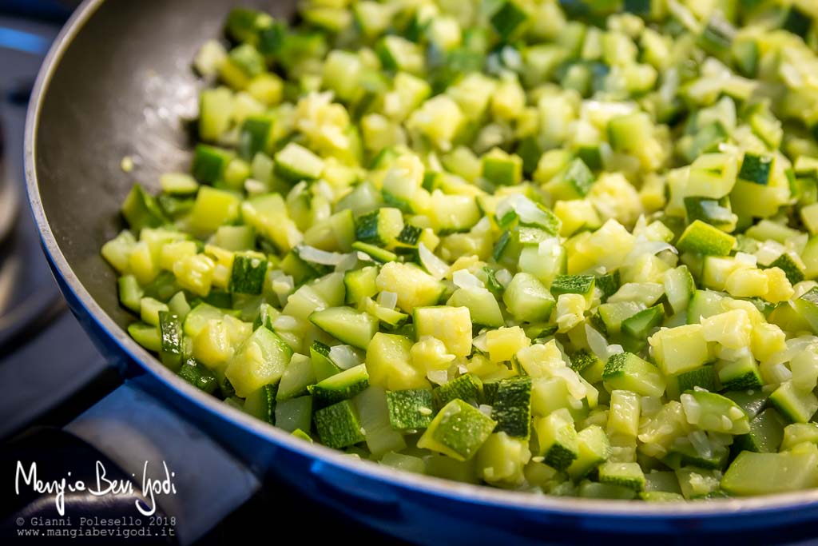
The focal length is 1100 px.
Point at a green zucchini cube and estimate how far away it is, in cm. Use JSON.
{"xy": [457, 431], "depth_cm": 23.6}
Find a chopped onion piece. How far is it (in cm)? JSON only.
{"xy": [319, 255], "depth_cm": 28.8}
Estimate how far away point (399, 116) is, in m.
0.33
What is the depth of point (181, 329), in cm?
27.3
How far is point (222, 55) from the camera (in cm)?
35.7
